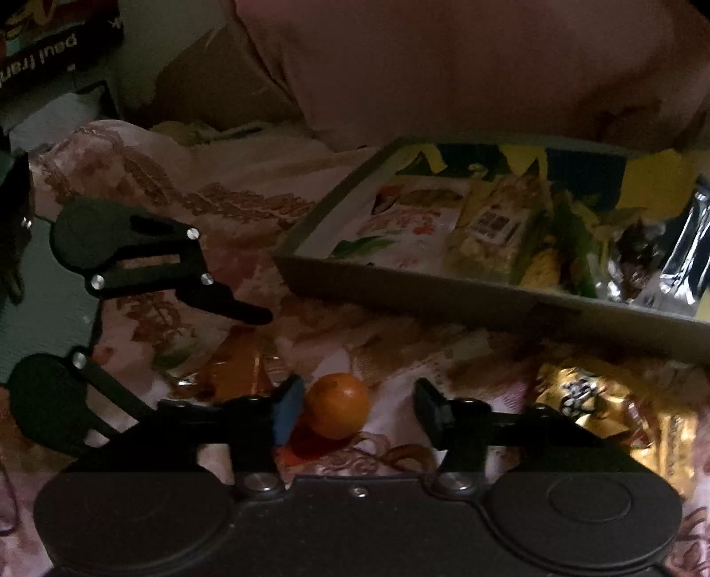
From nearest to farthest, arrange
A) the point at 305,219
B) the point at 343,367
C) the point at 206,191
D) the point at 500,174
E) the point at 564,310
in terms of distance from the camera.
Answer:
the point at 564,310 < the point at 343,367 < the point at 305,219 < the point at 500,174 < the point at 206,191

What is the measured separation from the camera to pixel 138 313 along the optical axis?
0.871 feet

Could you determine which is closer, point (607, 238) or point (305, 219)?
point (607, 238)

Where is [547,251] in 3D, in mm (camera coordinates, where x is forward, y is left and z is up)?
(184, -119, 35)

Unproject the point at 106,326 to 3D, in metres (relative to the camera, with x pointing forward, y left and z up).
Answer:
(0.265, 0.256, -0.020)

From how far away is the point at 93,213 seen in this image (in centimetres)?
12.7

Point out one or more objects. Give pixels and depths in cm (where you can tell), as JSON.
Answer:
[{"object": "gold snack packet", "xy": [590, 399], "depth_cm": 11.2}, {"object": "small mandarin", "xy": [337, 410], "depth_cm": 13.8}, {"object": "cardboard snack box", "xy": [443, 306], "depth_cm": 17.7}, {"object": "dark printed box", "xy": [45, 40]}]

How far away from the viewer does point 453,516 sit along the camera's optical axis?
45 mm

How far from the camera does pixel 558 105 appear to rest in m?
0.37

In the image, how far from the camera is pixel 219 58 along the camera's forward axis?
667 mm

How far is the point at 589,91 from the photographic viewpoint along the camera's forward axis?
0.32 m

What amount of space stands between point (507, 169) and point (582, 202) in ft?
0.32

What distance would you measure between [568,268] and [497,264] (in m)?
0.04

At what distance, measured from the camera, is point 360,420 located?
142 mm

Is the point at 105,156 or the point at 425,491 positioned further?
the point at 105,156

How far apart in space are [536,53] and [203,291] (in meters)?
0.51

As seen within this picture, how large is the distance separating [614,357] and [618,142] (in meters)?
0.42

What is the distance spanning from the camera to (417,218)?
0.25 metres
